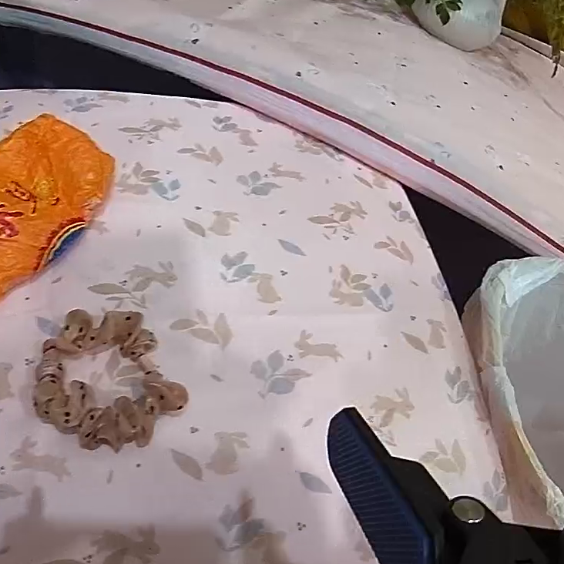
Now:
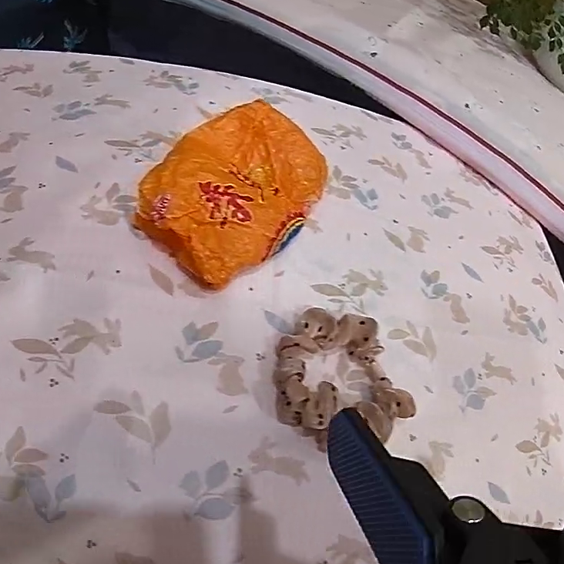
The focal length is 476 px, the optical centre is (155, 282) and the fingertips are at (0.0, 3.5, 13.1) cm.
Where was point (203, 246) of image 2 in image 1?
out of view
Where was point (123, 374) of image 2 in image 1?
out of view
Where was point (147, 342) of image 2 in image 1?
out of view
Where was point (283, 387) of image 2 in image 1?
[37, 388]
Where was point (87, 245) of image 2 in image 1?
out of view
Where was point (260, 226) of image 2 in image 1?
[28, 238]
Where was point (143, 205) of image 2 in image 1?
out of view
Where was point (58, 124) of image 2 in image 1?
out of view
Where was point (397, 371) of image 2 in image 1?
[175, 363]
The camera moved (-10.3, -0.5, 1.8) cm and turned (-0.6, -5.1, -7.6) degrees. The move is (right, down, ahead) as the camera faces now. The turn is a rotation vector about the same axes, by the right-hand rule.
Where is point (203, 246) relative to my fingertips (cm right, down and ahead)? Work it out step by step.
Match in image 1: out of view, so can't triangulate
Estimated depth ≈ 24.3 cm
Right of the camera = (x - centre x) × depth / focal length = (203 - 155) × 24.3 / 476 = 2.5 cm
Down from the camera = (y - centre y) × depth / focal length = (246 - 282) × 24.3 / 476 = -1.8 cm
From the fingertips = (right, down, depth) - fingertips = (2.5, -1.8, 24.3) - (0.0, 3.5, 13.1) = (2.5, -5.3, 11.2) cm
Between the fingers? no
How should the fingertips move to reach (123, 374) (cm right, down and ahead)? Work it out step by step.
Match in image 1: out of view, so can't triangulate
Estimated depth ≈ 21.9 cm
Right of the camera = (x - centre x) × depth / focal length = (123 - 155) × 21.9 / 476 = -1.5 cm
Down from the camera = (y - centre y) × depth / focal length = (374 - 282) × 21.9 / 476 = 4.2 cm
From the fingertips = (right, down, depth) - fingertips = (-1.5, 4.2, 21.9) - (0.0, 3.5, 13.1) = (-1.5, 0.7, 8.8) cm
Between the fingers? no
